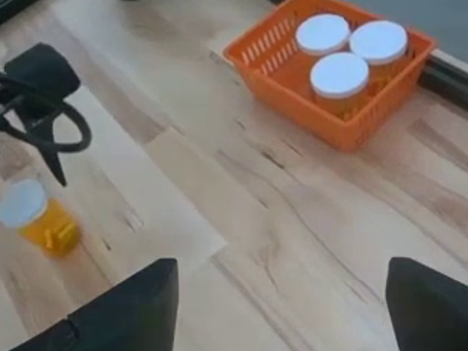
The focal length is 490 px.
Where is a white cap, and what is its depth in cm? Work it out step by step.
Location: (377, 40)
Edge pixels: (350, 43), (406, 43)
Size in the image = 406 − 350 = 56 px
Real size ≈ 4.3 cm
Distance = focal length × real size / size in the image = 490 × 4.3 / 56 = 37.6 cm
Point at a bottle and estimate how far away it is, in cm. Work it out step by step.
Location: (341, 70)
Edge pixels: (326, 109), (353, 55)
Size in the image = √((353 − 326)² + (109 − 55)²) = 60 px
Real size ≈ 4.7 cm
Distance = focal length × real size / size in the image = 490 × 4.7 / 60 = 38.4 cm
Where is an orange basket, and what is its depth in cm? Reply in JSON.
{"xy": [262, 53], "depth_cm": 47.3}
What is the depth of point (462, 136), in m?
0.404
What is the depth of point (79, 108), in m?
0.550
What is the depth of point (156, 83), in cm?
53.8
